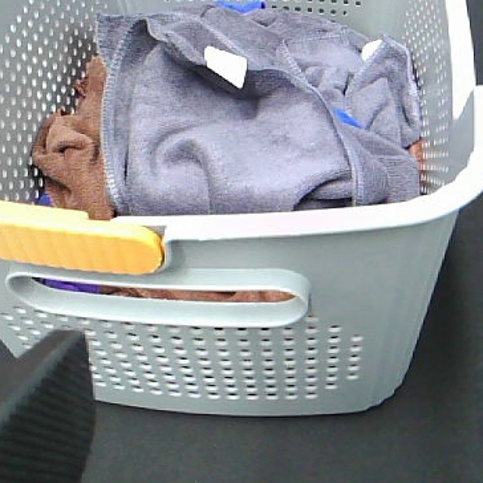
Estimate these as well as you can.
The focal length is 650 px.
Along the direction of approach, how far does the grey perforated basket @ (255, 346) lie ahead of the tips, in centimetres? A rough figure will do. Approximately 15 centimetres
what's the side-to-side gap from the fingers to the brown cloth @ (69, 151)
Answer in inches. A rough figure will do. Left: 5 inches
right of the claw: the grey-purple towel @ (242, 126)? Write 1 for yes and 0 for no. 0
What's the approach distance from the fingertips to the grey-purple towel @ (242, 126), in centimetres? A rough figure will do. Approximately 31 centimetres
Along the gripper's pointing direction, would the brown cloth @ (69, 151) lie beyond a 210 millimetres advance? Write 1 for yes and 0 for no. 1
